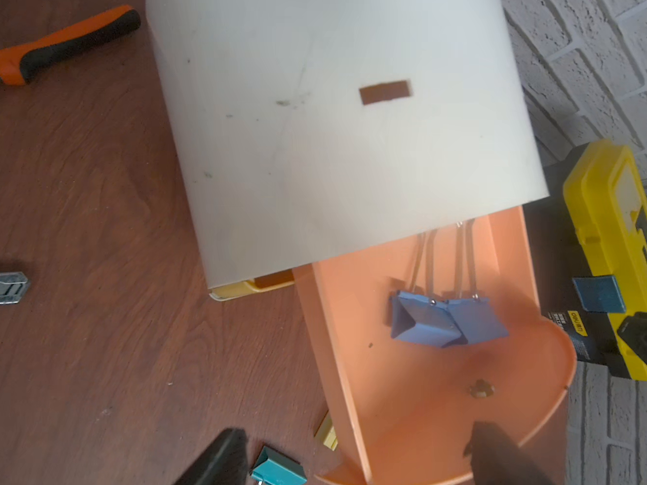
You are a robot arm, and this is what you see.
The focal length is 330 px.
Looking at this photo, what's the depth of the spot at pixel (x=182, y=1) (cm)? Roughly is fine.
17 cm
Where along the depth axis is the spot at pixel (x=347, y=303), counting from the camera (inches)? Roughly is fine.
8 in
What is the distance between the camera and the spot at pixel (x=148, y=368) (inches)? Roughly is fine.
12 in
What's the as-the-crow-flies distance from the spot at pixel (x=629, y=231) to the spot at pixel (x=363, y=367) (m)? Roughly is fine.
0.50 m
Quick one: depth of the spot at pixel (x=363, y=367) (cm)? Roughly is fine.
19 cm
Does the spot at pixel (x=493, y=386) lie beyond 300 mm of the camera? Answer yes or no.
no
